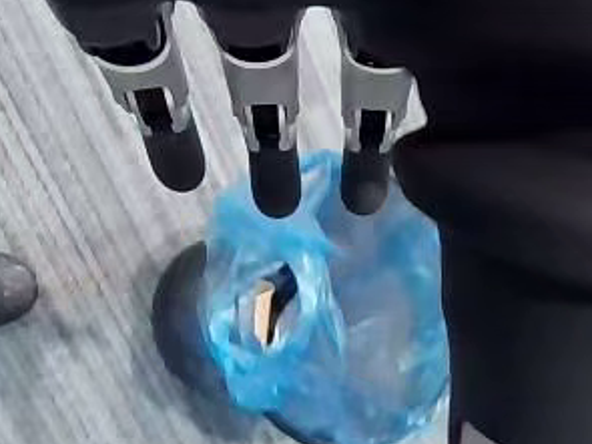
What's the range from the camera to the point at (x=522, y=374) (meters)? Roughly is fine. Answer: Maybe 0.06 meters.
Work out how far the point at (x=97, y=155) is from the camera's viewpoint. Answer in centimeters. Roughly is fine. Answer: It's 60 centimeters away.
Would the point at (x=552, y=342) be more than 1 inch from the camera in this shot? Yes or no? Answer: yes
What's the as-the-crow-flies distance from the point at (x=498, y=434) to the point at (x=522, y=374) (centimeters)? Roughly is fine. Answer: That's roughly 1 centimeter.
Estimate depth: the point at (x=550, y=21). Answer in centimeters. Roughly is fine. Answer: It's roughly 5 centimeters from the lens.
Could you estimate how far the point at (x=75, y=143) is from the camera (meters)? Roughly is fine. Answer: 0.59 meters.
